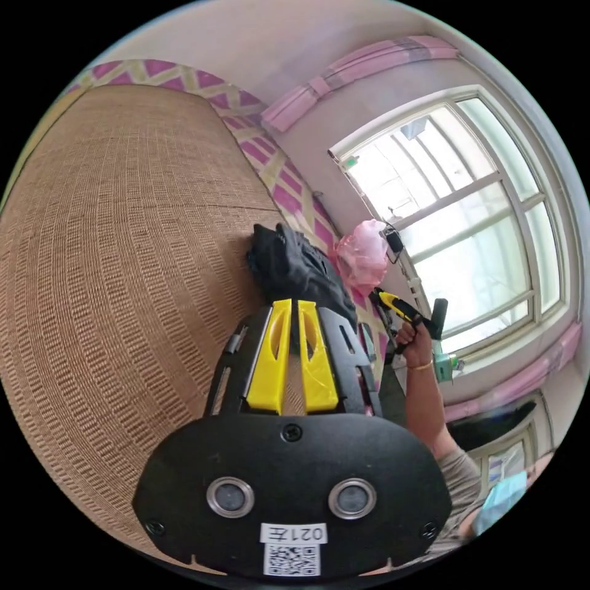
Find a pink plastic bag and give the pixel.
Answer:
(362,255)

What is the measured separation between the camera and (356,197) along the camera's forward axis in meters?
1.105

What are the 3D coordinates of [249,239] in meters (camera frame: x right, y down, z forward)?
(-0.151, -0.193, 0.523)

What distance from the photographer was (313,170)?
3.652ft

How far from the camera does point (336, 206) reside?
116.6 cm

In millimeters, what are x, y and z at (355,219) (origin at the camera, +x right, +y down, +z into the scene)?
(432, -597, 1161)

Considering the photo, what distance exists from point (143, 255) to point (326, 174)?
131.4cm

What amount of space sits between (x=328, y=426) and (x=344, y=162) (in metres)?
1.543

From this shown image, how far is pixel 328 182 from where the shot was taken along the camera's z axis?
111.8cm

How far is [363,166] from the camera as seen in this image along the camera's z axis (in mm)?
1091

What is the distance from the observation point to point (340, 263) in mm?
861

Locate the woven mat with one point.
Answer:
[123, 246]

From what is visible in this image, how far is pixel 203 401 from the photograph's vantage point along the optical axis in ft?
0.789

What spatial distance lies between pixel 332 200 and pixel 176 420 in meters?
1.418

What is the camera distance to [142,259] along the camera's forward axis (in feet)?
0.837

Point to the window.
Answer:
[455, 209]

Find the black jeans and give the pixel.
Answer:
(289, 270)
